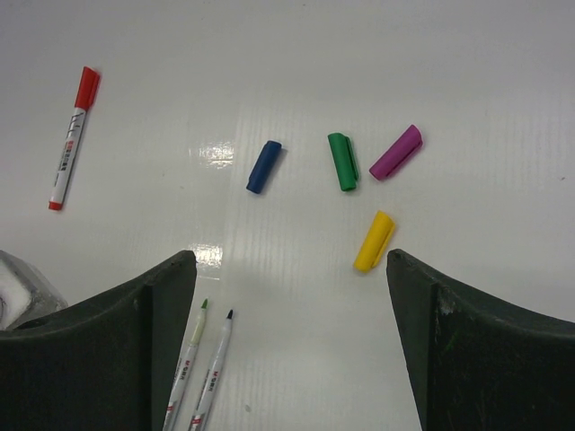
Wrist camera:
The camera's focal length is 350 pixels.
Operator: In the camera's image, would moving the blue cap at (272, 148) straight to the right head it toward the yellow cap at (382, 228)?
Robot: Yes
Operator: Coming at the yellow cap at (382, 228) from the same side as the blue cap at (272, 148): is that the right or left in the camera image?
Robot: Left
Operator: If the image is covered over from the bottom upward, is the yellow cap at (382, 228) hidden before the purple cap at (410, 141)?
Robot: Yes
